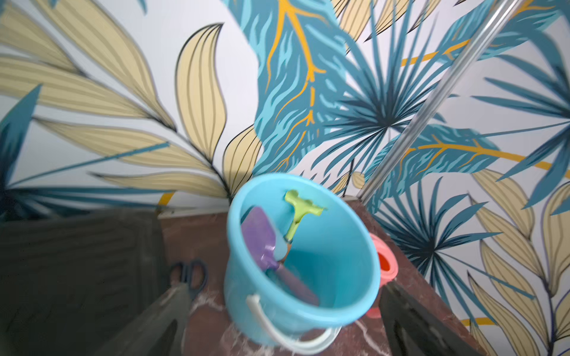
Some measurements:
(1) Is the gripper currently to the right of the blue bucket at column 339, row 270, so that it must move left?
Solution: No.
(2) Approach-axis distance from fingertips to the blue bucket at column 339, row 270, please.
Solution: 16.6 cm.
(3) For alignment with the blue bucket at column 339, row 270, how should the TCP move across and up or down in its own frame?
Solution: Right: 9.0 cm, then down: 18.9 cm.
